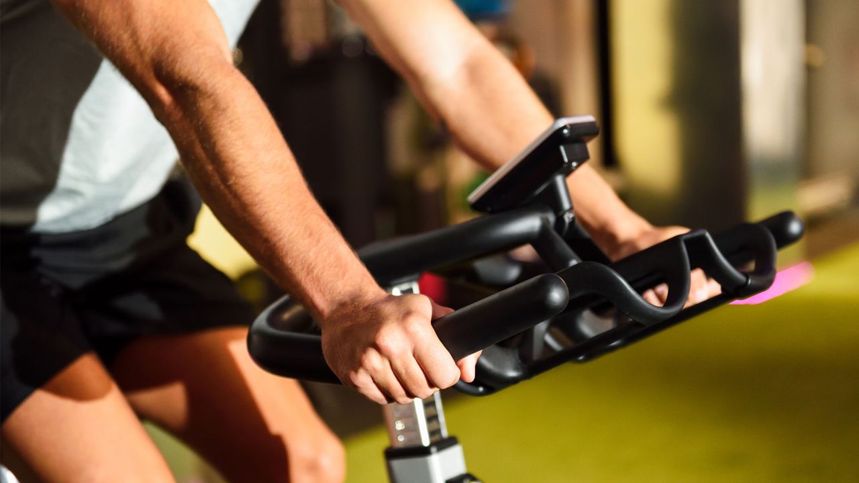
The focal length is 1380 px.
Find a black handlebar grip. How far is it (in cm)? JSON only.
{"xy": [448, 327], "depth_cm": 119.2}
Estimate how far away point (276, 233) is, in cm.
132.2
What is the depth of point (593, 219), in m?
1.59
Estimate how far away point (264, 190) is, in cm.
133.0
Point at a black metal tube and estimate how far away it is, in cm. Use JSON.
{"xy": [454, 244], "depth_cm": 136.9}
